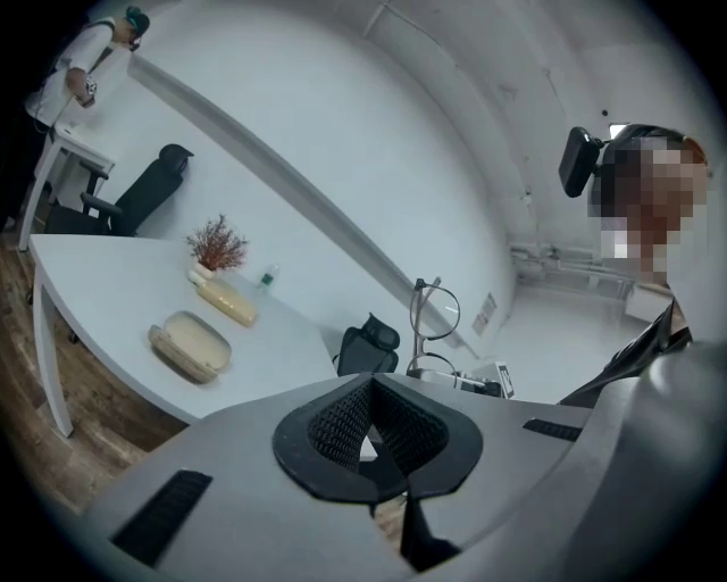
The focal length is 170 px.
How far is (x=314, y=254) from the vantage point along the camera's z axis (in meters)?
1.161

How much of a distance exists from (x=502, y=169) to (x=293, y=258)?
225.8 centimetres

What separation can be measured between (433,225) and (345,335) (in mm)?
1158

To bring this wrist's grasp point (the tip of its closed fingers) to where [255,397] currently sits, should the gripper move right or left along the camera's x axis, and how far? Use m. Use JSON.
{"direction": "left", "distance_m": 0.262}

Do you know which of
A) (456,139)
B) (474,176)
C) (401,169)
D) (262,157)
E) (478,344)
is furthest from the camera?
(478,344)

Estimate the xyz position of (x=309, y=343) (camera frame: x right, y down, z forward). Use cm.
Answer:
(-29.3, 27.8, 83.3)

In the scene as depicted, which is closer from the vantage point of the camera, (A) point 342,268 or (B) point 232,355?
(B) point 232,355

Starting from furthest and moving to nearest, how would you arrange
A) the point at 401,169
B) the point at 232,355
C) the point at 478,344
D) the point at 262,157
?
1. the point at 478,344
2. the point at 401,169
3. the point at 262,157
4. the point at 232,355

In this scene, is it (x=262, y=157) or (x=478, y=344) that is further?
(x=478, y=344)

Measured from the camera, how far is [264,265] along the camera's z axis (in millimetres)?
1023

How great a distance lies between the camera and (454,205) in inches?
57.63

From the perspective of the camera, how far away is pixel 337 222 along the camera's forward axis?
1.186 m

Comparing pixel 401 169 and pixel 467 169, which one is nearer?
pixel 401 169

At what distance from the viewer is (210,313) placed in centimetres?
44.6

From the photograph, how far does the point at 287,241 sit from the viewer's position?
1.065 m

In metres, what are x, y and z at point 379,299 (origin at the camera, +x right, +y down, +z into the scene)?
(0.114, 0.085, 1.469)

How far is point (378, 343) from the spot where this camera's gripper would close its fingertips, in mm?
1084

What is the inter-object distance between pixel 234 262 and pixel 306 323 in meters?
0.630

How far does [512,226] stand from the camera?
184.7 cm

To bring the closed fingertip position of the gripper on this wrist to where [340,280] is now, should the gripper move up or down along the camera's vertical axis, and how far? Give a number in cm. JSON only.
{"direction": "up", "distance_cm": 12.5}

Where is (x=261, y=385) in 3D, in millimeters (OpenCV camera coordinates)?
(-265, 244, 361)

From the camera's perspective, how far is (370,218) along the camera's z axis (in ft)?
3.731

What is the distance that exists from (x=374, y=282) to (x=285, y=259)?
0.706 metres

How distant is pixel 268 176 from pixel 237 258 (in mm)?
721

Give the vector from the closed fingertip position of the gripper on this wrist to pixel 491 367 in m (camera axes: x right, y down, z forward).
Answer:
(0.178, 0.063, 0.100)

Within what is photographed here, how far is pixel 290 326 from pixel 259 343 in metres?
0.334

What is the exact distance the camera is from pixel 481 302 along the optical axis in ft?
6.465
